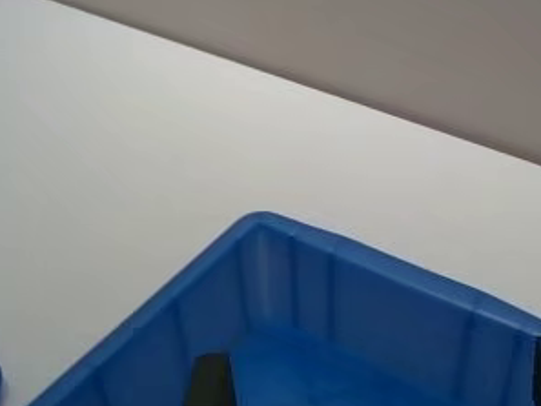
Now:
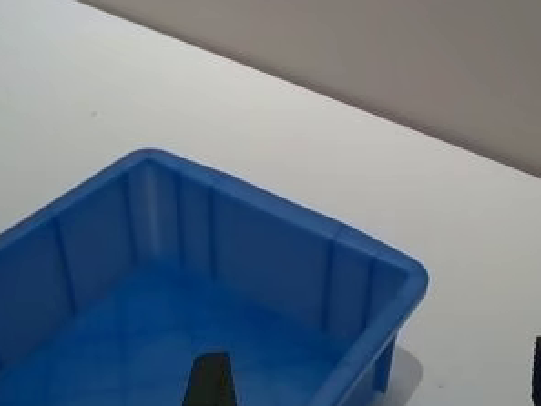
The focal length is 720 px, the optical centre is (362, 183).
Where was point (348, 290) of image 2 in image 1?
[489, 362]
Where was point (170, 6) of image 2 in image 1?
[246, 36]
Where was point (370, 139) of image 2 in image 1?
[471, 171]
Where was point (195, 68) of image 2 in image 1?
[278, 101]
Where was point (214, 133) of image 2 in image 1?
[307, 174]
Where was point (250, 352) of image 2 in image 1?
out of view
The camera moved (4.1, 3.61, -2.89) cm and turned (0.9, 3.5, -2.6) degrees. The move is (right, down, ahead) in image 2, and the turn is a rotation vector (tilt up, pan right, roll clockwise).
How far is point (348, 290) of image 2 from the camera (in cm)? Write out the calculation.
In image 1: (489, 362)
Lens distortion: small
Without the rotation = (489, 362) rotated by (-0.9, -3.5, 2.6) degrees = (436, 377)
Disparity in x = 436 - 348 = 88 px
Pixels from centre = 436 - 362 = 74 px
Depth = (focal length * move right - pixels from centre * move ahead) / disparity = (720 * 4.1 - 74 * (-2.89)) / 88 = (2952 - (-213.86)) / 88 = 3165.86 / 88 = 36.0 cm
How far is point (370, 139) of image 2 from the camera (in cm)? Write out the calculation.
In image 1: (471, 171)
Lens distortion: small
Without the rotation = (471, 171) rotated by (-0.9, -3.5, 2.6) degrees = (427, 186)
Disparity in x = 427 - 370 = 57 px
Pixels from centre = 427 - 362 = 65 px
Depth = (focal length * move right - pixels from centre * move ahead) / disparity = (720 * 4.1 - 65 * (-2.89)) / 57 = (2952 - (-187.85)) / 57 = 3139.85 / 57 = 55.1 cm
